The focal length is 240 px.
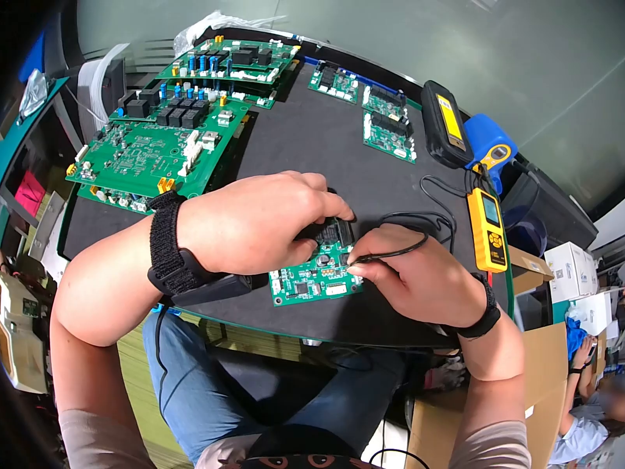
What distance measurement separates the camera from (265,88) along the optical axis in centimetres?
31.2

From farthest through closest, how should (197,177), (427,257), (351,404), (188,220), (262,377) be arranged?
1. (262,377)
2. (351,404)
3. (197,177)
4. (427,257)
5. (188,220)

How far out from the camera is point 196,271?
5.18 inches

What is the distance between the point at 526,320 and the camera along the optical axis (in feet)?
2.301

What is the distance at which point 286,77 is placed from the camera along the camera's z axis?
0.350 meters

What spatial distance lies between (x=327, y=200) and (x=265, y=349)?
971 millimetres

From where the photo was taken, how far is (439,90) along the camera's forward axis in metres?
0.411

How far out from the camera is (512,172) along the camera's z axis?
0.937 m

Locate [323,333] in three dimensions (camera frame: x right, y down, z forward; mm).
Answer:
(8, 96, 221)

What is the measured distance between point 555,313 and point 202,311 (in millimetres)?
1030

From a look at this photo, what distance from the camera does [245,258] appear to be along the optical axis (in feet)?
0.480

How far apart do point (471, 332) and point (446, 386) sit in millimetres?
625

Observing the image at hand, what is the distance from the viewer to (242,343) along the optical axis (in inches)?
37.63

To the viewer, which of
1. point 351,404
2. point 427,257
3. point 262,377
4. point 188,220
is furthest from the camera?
point 262,377

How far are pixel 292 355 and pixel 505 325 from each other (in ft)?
3.090

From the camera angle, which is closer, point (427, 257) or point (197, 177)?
point (427, 257)

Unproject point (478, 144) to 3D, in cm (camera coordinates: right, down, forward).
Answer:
(31.3, -17.8, 35.7)

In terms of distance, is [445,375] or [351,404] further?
[445,375]

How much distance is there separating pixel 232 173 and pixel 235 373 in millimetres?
514

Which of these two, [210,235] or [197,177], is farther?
[197,177]

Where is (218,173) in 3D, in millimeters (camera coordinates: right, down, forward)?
(-108, -68, 251)

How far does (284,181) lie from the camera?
0.172 metres

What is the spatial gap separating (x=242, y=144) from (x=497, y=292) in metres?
0.461
